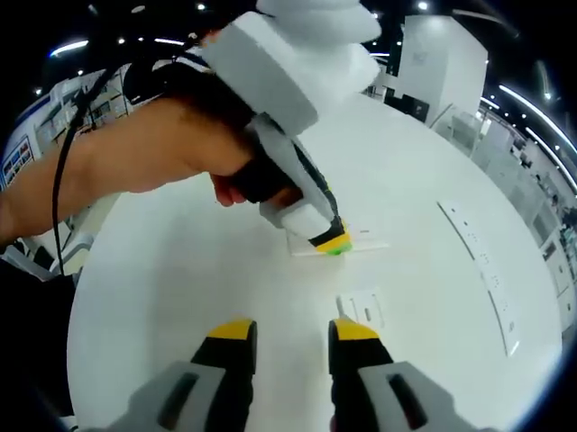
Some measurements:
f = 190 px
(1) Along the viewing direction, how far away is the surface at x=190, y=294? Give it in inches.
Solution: 5.9 inches
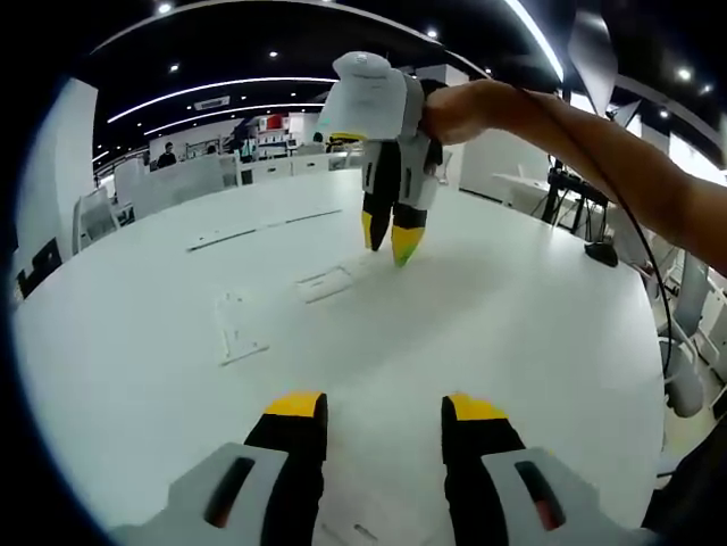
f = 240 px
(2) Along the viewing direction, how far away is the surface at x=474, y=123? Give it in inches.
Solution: 6.4 inches
